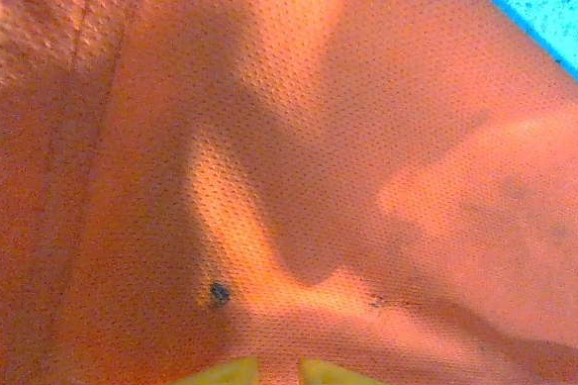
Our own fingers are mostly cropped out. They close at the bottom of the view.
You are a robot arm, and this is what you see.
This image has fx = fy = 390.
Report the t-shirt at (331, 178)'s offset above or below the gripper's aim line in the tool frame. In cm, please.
Up by 4.0 cm.
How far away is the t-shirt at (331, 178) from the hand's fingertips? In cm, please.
5.3 cm.
